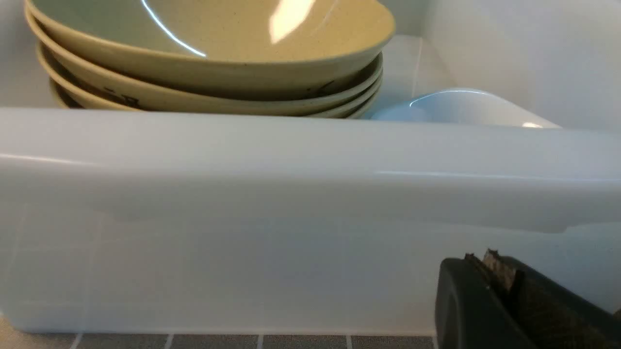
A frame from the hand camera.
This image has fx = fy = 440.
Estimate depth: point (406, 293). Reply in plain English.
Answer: Approximately 0.203 metres.
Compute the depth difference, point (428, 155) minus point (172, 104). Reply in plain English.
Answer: I'd say -0.086 metres.
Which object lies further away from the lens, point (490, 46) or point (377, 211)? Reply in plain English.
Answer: Point (490, 46) lies farther out.
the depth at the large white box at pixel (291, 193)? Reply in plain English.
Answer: Somewhere near 0.125 metres.
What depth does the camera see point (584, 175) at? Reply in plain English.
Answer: Roughly 0.130 metres from the viewpoint.
